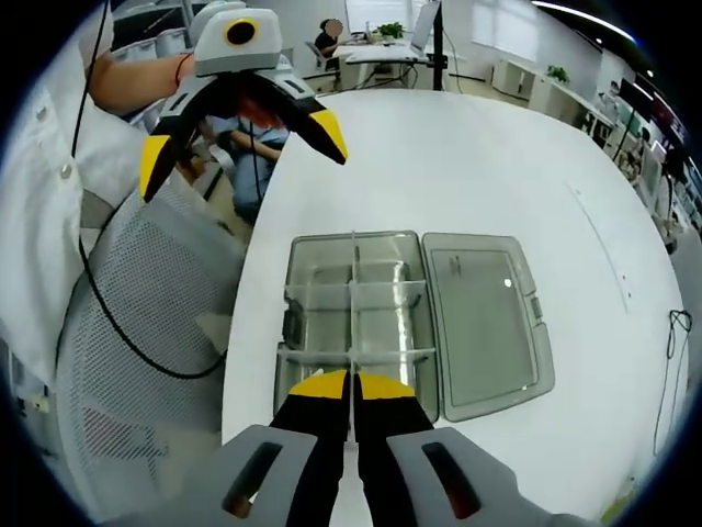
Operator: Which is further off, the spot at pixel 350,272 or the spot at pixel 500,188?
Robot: spot at pixel 500,188
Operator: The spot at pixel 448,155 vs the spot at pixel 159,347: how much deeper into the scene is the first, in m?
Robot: 0.183
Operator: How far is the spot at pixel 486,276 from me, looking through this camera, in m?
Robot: 0.196
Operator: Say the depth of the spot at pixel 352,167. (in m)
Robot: 0.334
